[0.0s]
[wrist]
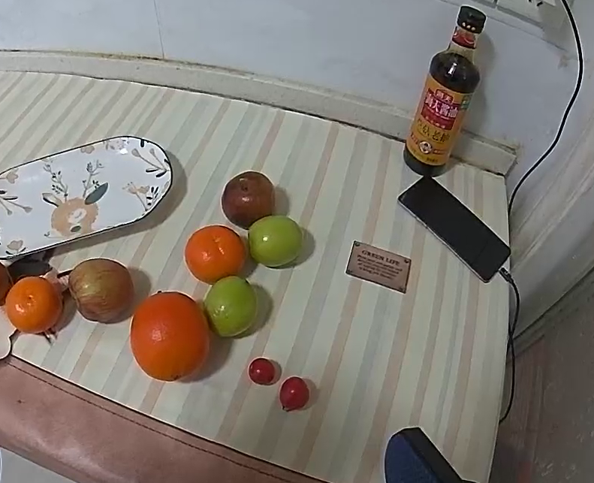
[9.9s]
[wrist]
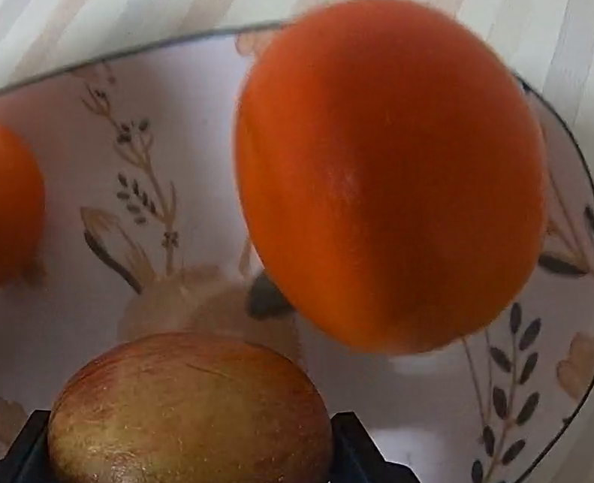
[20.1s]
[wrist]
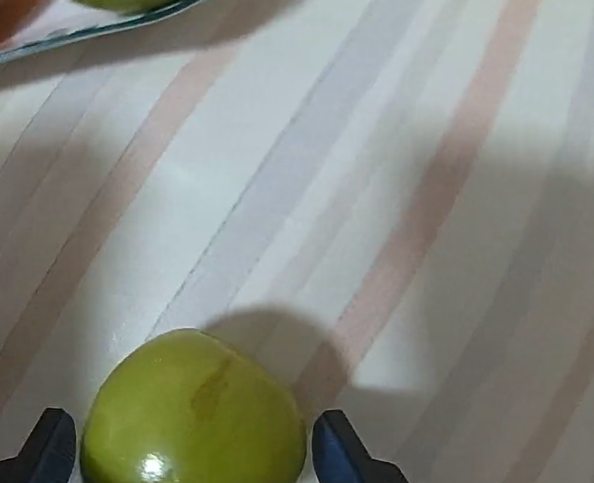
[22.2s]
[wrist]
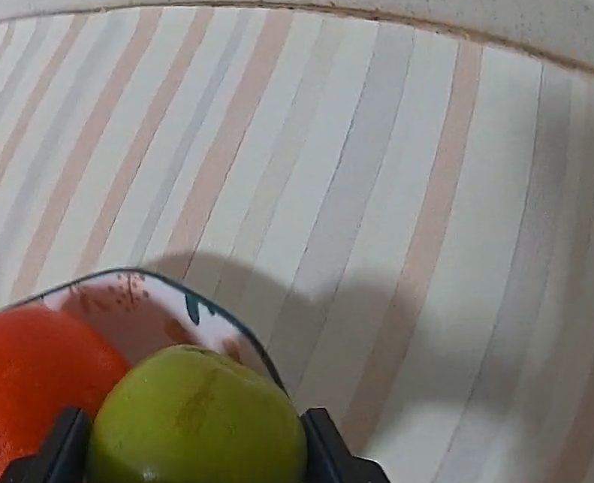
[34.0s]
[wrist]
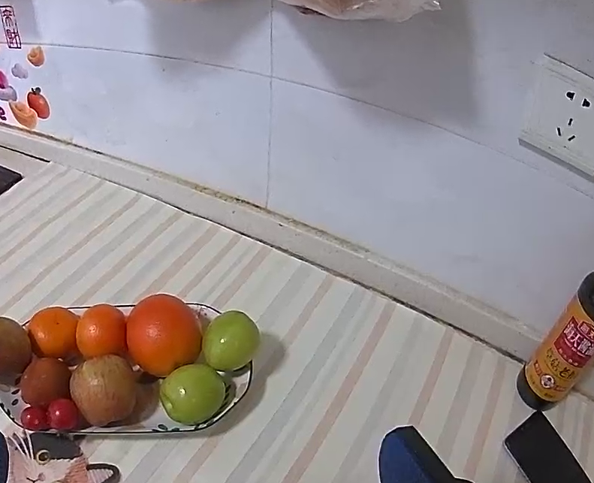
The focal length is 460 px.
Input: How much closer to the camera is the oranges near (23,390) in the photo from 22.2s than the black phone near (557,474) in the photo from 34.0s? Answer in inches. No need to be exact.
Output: 12 in
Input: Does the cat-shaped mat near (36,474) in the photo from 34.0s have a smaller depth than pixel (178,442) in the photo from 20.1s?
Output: no
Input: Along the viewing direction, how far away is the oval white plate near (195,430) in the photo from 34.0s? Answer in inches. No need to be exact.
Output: 15 in
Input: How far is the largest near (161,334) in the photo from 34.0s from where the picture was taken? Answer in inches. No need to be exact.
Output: 16 in
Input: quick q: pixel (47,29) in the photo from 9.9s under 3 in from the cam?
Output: no
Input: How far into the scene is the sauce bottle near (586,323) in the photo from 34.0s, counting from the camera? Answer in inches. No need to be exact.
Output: 15 in
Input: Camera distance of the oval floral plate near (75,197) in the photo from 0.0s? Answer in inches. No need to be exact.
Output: 22 in
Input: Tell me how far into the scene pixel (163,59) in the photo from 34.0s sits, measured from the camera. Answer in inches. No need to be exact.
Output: 21 in
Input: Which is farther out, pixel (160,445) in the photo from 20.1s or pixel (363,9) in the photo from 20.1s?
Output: pixel (363,9) in the photo from 20.1s
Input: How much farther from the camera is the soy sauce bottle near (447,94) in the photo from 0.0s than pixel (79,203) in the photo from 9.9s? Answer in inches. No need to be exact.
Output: 15 in
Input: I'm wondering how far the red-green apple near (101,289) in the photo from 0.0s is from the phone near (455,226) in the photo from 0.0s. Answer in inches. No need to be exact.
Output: 17 in
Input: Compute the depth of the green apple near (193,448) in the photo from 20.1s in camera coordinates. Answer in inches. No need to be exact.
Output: 3 in
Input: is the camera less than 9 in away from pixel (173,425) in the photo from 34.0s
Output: no
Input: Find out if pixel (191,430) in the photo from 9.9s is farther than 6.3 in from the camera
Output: no
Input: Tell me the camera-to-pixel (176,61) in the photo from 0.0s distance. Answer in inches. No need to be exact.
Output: 26 in
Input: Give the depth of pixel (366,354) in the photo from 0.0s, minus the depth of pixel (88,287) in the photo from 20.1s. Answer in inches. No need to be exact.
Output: 13 in
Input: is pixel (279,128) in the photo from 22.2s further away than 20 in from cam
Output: no
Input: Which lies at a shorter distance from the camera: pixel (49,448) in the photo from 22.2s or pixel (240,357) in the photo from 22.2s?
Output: pixel (49,448) in the photo from 22.2s
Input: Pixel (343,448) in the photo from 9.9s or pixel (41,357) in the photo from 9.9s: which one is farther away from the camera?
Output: pixel (41,357) in the photo from 9.9s
